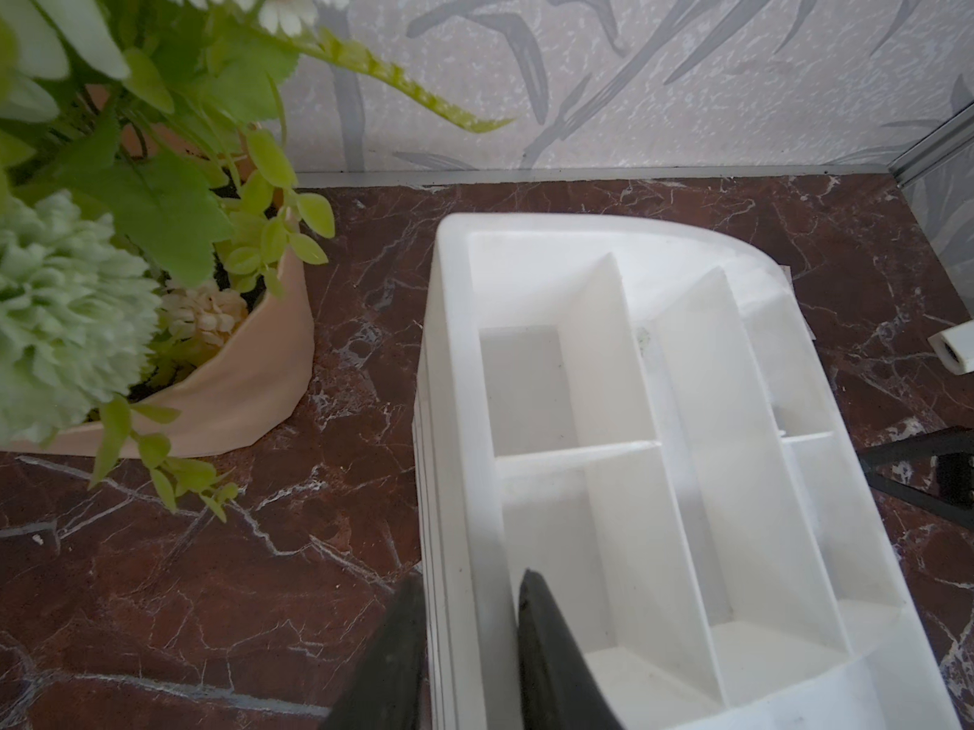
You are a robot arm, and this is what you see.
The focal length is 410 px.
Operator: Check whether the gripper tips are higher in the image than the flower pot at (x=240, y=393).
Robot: No.
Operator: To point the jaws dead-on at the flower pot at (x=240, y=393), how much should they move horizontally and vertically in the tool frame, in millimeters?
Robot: 125 mm to the left, 26 mm down.
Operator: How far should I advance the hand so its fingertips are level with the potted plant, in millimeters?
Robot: 50 mm.
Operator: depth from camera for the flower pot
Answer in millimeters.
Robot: 221 mm.
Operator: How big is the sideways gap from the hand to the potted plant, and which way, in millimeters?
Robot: 97 mm to the left.
